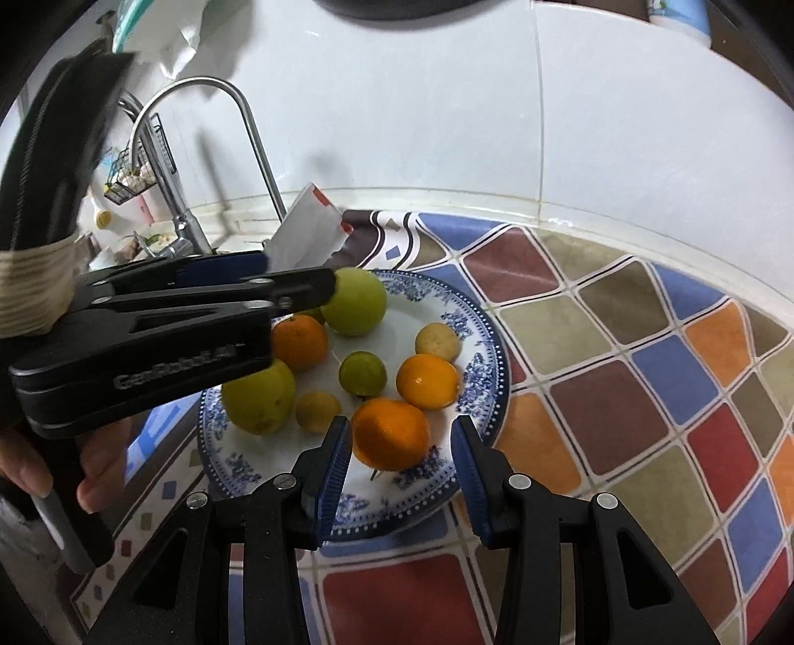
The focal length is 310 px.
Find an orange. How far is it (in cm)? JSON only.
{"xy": [390, 430], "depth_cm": 13.3}
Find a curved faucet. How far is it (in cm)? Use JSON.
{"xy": [252, 135], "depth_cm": 20.0}
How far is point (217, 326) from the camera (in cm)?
6.6
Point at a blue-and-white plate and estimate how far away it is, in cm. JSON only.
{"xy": [241, 460], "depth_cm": 16.1}
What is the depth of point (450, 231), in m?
0.263
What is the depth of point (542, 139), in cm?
18.8
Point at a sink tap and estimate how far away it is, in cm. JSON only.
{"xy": [191, 240], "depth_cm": 39.6}
